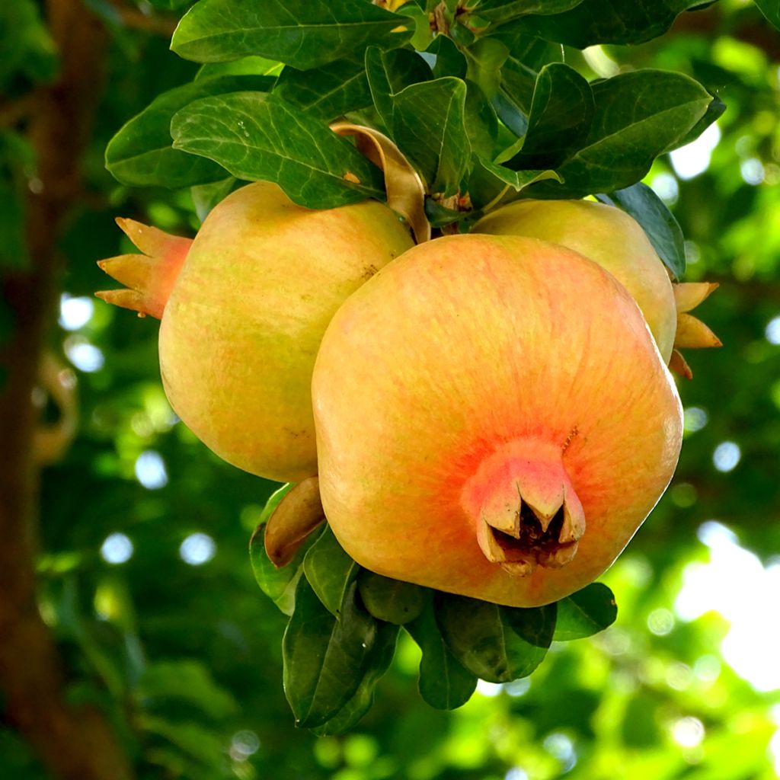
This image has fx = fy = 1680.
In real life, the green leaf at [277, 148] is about six centimetres long.
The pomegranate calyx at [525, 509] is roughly three centimetres across.
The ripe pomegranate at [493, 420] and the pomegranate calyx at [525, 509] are two centimetres apart.
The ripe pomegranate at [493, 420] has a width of nine centimetres.
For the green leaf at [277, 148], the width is two centimetres.
